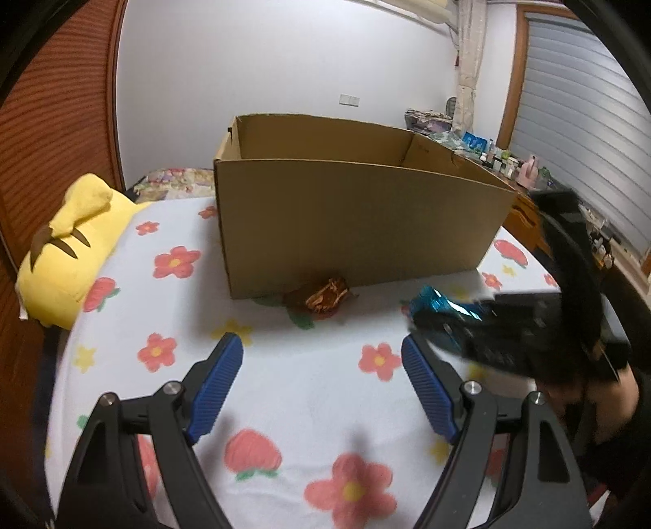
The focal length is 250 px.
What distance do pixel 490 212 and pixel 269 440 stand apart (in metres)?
0.29

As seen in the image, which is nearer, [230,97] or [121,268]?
[121,268]

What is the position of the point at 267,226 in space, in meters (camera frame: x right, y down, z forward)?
(-0.038, -0.030, 0.168)

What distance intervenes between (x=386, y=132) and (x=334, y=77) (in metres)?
1.78

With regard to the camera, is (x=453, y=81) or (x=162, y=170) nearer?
(x=162, y=170)

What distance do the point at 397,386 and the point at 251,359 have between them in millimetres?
112

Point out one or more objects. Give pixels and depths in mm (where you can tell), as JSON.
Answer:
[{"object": "crumpled brown-gold snack wrapper", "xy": [325, 296], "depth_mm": 208}, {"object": "open cardboard box", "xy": [358, 219], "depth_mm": 184}, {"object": "wooden slatted door", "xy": [53, 134]}, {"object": "yellow plush pillow", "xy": [73, 252]}, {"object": "cluttered desk", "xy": [500, 158], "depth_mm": 1381}]

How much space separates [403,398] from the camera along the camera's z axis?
0.531 ft

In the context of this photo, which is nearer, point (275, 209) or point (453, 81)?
point (275, 209)

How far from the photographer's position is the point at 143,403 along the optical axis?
0.201 feet

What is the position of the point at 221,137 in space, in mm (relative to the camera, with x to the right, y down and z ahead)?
(-822, -1066, 1689)

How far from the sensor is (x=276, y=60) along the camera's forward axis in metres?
1.37

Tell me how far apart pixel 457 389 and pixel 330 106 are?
7.144ft

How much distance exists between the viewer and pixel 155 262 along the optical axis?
0.23 metres

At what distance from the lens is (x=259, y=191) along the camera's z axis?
148 millimetres

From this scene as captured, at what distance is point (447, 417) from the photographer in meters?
0.06

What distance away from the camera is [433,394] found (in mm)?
77

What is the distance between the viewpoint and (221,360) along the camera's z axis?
0.298ft
